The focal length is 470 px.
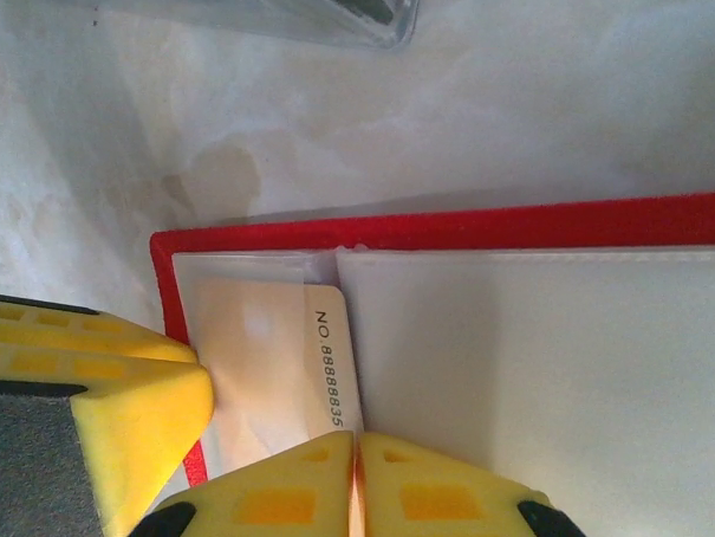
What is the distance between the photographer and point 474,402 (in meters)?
0.077

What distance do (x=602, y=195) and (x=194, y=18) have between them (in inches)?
3.73

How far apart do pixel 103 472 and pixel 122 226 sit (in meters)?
0.084

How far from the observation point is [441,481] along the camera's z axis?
70 mm

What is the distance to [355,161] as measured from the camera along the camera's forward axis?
0.290 feet

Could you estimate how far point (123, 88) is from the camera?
0.131 metres

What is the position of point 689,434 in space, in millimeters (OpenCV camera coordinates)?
(44, 22, 60)

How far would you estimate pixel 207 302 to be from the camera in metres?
0.120

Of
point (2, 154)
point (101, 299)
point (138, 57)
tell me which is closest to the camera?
point (138, 57)

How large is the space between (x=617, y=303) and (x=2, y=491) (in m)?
0.108

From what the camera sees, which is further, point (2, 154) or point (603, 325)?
point (2, 154)

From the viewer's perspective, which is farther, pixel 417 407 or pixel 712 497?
pixel 417 407

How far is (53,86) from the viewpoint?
157 mm

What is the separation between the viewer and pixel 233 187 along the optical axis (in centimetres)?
11.2

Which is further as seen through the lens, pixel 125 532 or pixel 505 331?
pixel 125 532

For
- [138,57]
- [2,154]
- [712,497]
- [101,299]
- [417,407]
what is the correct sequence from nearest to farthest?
[712,497] → [417,407] → [138,57] → [101,299] → [2,154]

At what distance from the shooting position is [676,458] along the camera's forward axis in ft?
0.203

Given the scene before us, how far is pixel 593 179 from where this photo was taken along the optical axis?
0.212 feet

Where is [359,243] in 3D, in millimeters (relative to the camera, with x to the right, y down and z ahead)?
(0, -5, 88)

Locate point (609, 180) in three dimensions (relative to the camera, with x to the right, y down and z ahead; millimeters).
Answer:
(34, -12, 63)

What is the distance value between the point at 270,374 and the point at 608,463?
0.070 m

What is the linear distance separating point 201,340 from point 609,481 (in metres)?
0.101
